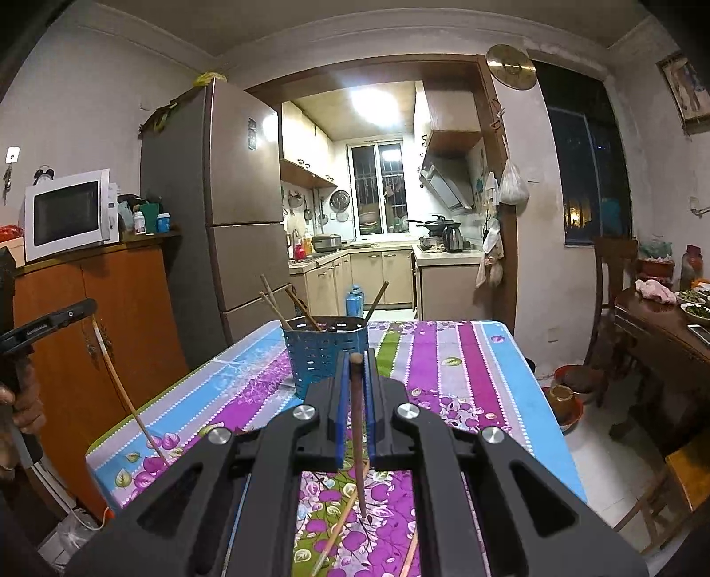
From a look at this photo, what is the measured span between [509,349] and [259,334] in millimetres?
724

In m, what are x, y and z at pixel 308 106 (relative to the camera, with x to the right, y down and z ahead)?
(-0.490, -1.890, 2.246)

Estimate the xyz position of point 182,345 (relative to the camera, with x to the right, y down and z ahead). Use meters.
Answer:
(-0.868, 0.255, 1.138)

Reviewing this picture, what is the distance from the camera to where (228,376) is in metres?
0.572

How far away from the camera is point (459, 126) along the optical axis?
1506mm

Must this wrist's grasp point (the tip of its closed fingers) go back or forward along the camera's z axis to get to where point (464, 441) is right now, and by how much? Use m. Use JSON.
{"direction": "back", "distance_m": 0.059}

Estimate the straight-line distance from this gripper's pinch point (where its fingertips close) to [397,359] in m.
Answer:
0.500

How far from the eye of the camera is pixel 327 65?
4.226 feet

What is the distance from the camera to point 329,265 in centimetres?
253.5

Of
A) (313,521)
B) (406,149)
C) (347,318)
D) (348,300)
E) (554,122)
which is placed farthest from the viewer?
(406,149)

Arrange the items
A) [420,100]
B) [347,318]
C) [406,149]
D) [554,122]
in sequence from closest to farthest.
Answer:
[347,318]
[554,122]
[420,100]
[406,149]

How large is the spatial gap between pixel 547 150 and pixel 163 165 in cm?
213.0

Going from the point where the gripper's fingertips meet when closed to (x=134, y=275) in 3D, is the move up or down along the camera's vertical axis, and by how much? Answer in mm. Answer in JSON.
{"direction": "up", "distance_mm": 106}

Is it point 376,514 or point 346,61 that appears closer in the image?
point 376,514

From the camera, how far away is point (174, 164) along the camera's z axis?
3.113ft

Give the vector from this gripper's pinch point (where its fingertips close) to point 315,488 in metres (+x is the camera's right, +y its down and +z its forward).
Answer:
(-0.054, 0.210, 0.149)

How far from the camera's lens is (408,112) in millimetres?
2552

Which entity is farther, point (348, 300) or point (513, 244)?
point (348, 300)

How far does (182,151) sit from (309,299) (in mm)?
1397

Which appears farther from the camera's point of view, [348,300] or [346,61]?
[348,300]

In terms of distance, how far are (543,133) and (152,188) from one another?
7.353ft

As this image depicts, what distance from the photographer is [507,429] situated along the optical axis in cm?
33.0

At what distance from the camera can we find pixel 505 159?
126.0 cm

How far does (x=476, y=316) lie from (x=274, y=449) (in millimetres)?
1951

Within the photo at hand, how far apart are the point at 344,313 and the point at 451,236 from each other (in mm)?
1483

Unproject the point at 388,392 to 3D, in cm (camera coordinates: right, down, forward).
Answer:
(1.1, 3.5, 9.3)

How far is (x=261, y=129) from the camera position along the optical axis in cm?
118.9
